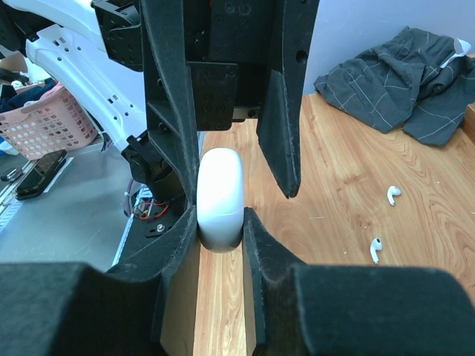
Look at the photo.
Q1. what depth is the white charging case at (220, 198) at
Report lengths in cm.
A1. About 11.5 centimetres.

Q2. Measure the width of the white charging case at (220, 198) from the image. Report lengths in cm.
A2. About 1.9 centimetres.

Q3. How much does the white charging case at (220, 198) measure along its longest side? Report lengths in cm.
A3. About 4.6 centimetres.

